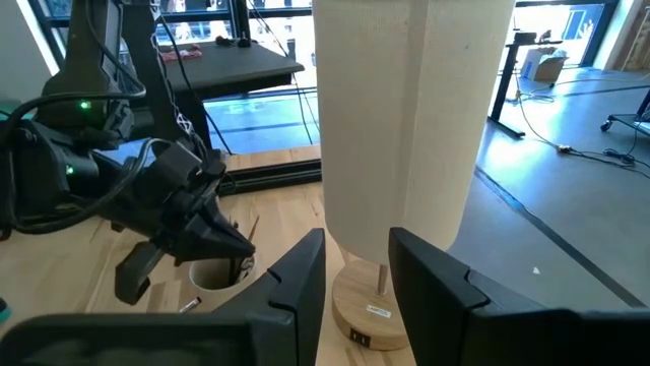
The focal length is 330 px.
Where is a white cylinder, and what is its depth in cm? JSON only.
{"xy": [409, 51], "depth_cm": 21.1}
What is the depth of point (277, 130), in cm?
297.2
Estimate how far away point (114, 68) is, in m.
0.359
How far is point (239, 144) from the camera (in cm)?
273.5
